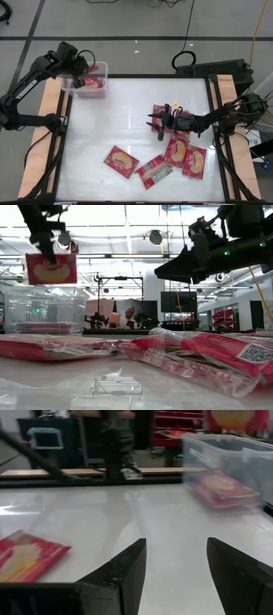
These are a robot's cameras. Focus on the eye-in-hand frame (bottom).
Aiming the tool tip at the bin at <231, 461> without moving forward requires 5.1 in to the right and 1.0 in up.
Along the gripper's pointing direction, the bin at <231, 461> lies ahead of the fingertips by 10.4 in.
